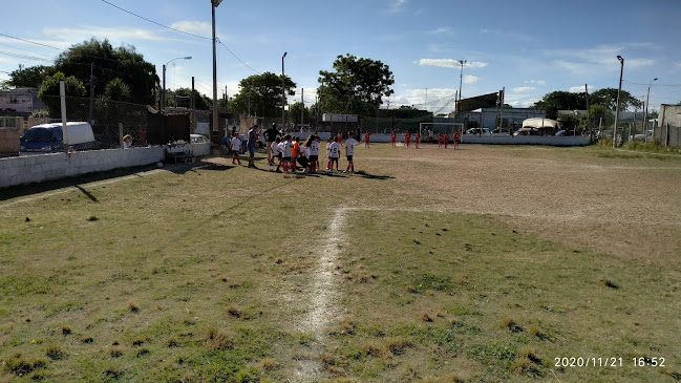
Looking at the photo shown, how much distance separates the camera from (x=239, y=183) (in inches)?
590

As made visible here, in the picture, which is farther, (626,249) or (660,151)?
(660,151)

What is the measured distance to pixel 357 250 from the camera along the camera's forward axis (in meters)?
7.56

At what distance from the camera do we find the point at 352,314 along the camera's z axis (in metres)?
5.07

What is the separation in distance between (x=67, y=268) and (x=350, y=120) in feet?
172

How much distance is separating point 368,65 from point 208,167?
51240 mm

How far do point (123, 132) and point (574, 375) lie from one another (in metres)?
17.9

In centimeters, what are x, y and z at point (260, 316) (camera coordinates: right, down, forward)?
(-82, 128, 489)

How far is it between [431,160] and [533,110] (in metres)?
50.7

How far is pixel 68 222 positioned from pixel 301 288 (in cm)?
538

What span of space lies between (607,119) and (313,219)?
56.1 m

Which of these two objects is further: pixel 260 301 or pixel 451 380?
pixel 260 301

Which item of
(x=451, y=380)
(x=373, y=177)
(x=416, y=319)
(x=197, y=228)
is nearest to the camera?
(x=451, y=380)

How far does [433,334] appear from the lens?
4.62 meters

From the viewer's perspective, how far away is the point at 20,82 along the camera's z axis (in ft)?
251

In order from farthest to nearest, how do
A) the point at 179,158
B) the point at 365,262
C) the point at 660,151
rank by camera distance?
1. the point at 660,151
2. the point at 179,158
3. the point at 365,262

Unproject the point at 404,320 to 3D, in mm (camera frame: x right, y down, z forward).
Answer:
(664, 1339, 4938)

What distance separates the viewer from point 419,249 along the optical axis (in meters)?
7.71

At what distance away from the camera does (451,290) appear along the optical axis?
5.88 meters

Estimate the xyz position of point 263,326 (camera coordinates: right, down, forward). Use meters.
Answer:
(-0.75, 1.32, 4.64)

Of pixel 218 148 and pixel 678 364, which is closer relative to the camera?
pixel 678 364

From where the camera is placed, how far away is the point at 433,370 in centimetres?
395

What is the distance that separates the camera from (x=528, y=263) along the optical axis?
7.12 metres
